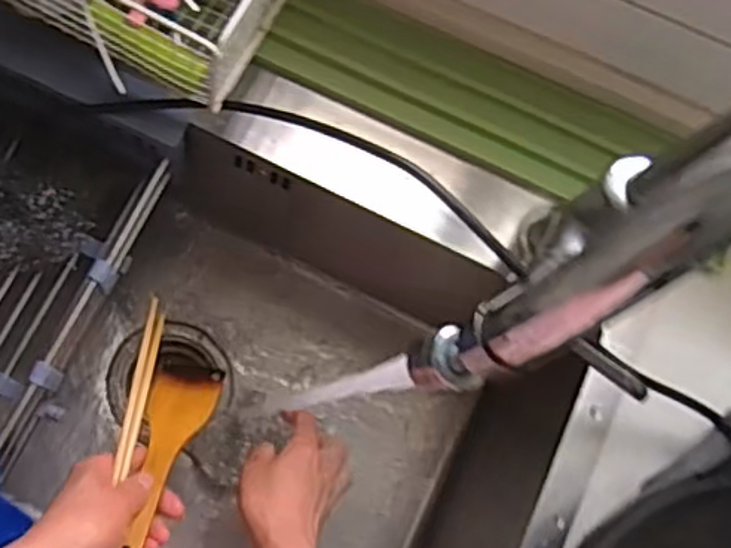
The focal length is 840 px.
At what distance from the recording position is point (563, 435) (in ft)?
1.96

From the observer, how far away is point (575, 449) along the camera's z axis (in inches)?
23.47

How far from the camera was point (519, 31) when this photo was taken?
24.30 inches

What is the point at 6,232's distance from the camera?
60.1cm

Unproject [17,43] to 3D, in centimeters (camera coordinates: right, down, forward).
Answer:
(-26.1, -17.3, 58.8)

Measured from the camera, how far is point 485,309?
0.989ft

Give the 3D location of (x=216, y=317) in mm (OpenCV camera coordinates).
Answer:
(-140, 38, 764)

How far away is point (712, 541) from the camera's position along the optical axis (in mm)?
540

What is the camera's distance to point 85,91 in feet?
1.92

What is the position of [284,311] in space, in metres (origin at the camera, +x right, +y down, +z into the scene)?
(-0.078, 0.032, 0.769)

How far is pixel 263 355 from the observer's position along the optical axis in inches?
29.89

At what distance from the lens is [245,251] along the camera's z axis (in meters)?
0.78
